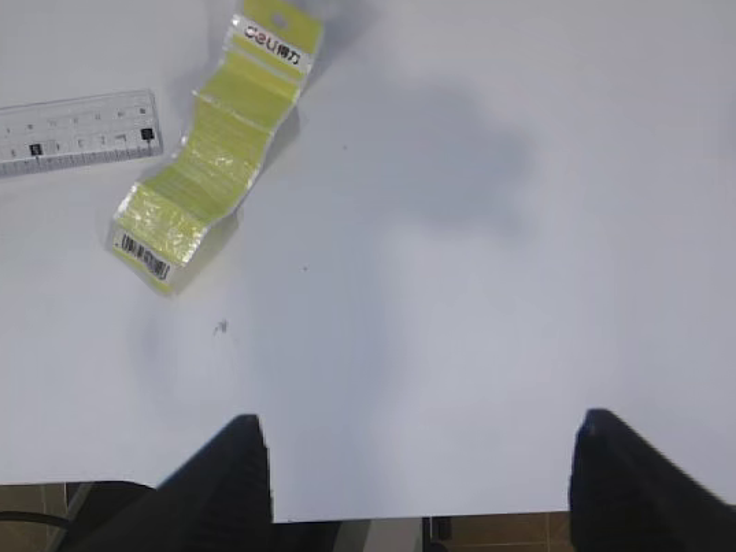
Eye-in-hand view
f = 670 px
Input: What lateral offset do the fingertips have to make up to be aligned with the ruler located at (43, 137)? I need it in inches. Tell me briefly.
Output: 6.6 in to the left, roughly.
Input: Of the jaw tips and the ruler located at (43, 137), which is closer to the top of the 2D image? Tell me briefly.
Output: The ruler located at (43, 137) is closer to the top edge than the jaw tips.
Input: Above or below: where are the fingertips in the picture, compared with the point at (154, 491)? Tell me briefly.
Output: The fingertips appear above the point at (154, 491) in the picture.
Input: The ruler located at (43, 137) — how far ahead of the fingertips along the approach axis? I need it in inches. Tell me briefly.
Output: Looks like 8.7 in.
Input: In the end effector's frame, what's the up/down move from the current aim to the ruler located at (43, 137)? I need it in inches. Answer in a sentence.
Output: Jog 0.3 in up.
